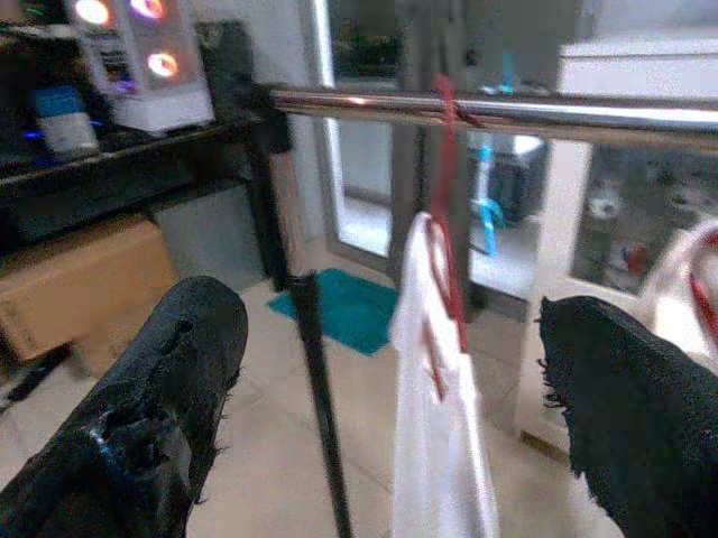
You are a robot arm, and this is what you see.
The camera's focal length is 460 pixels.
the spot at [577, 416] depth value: 3.2in.
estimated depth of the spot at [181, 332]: 3.0in.
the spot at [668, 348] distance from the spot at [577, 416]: 0.8in.
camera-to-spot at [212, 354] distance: 3.1in.
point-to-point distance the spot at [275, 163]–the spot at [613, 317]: 13.5in.
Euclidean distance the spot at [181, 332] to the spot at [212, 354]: 0.3in.
